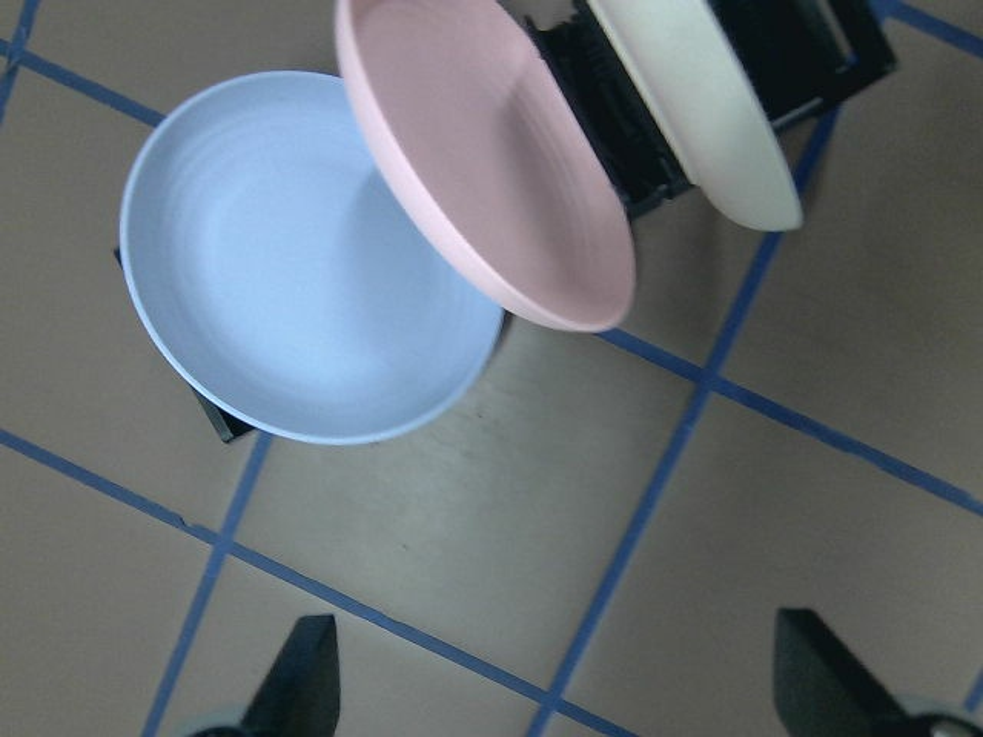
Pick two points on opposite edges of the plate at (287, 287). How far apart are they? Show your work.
Real size: about 21.2 cm
Opposite edges: (176, 110), (401, 432)
Size in pixels = sqrt((401 - 176)^2 + (432 - 110)^2) = 393 px
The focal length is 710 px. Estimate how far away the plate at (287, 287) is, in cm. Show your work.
Distance from the camera = focal length * real size / size in pixels = 710 * 21.2 / 393 = 38.3 cm
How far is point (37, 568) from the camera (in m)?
0.461
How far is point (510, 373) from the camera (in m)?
0.421
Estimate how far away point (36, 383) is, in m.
0.445
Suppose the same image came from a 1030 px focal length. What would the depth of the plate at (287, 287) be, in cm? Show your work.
Distance from the camera = focal length * real size / size in pixels = 1030 * 21.2 / 393 = 55.6 cm
